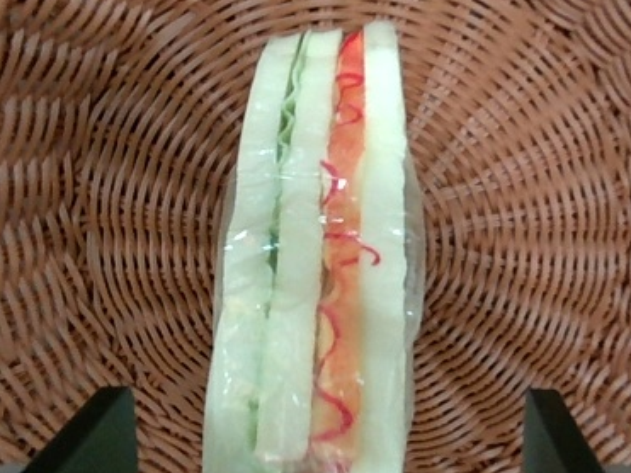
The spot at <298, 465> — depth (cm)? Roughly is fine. 16 cm
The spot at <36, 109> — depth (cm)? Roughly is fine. 24 cm
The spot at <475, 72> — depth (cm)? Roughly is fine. 24 cm
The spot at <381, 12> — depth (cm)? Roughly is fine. 23 cm
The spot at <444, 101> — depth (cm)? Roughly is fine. 24 cm
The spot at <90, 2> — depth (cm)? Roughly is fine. 22 cm
